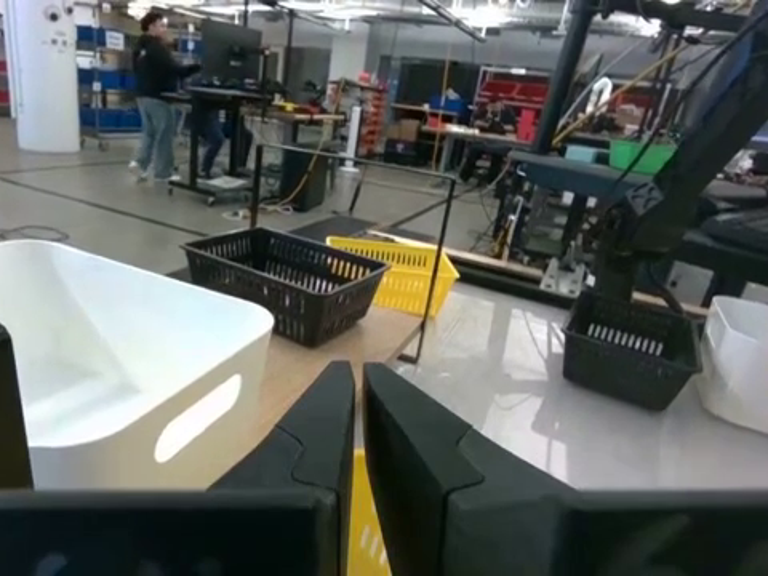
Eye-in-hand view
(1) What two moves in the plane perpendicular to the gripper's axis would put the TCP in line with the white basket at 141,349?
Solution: Move 12.2 centimeters left and 9.5 centimeters down.
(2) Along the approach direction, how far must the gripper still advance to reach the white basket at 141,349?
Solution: Approximately 20.9 centimeters.
